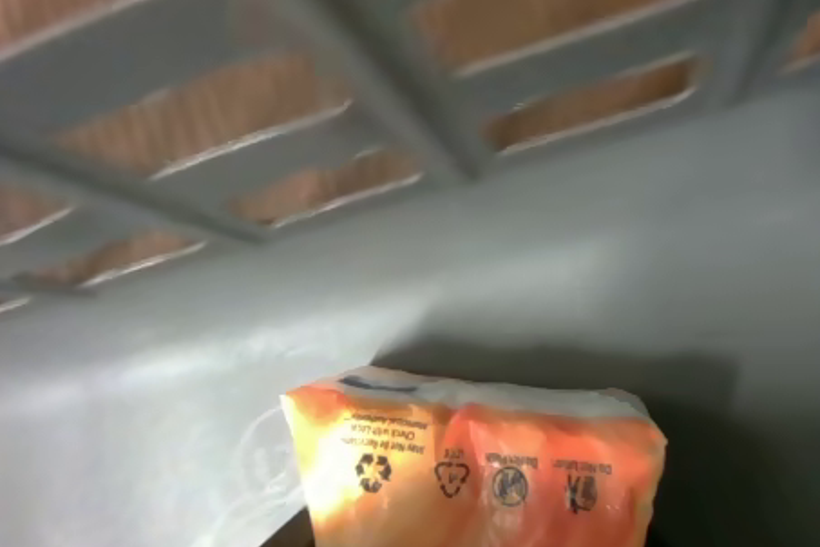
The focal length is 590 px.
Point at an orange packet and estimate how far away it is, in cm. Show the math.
Location: (478, 515)
Opposite edges: (308, 503), (652, 503)
Apparent size = 652 - 308 = 344 px
Real size: about 3.9 cm
Depth = focal length * real size / apparent size = 590 * 3.9 / 344 = 6.7 cm
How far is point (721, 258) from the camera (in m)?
0.09
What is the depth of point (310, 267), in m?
0.10
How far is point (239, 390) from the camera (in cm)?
11.1
